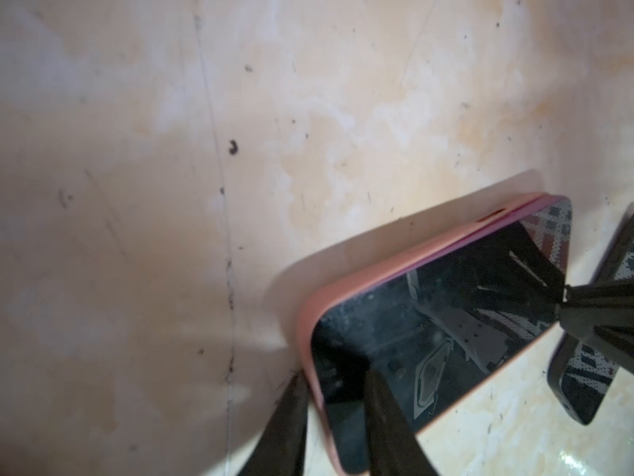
the spot at x=112, y=246 z distance from camera = 74mm.
the spot at x=146, y=109 camera distance = 73mm.
the spot at x=44, y=197 or the spot at x=476, y=382 in front = The spot at x=44, y=197.
farther from camera (the phone at x=443, y=313 vs the spot at x=606, y=210) = The spot at x=606, y=210.
